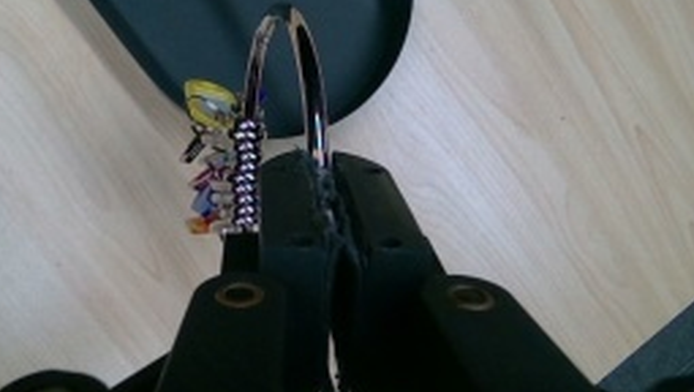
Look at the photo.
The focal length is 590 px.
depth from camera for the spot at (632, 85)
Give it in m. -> Around 0.398 m.
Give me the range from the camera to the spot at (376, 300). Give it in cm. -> 8.1 cm or so.
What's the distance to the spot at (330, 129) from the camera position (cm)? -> The spot at (330, 129) sits about 34.4 cm away.
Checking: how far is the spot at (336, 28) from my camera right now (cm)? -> It's roughly 33.7 cm from the lens.
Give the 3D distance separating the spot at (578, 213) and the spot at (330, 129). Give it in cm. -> Approximately 17.1 cm.
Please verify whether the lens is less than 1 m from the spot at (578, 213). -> yes
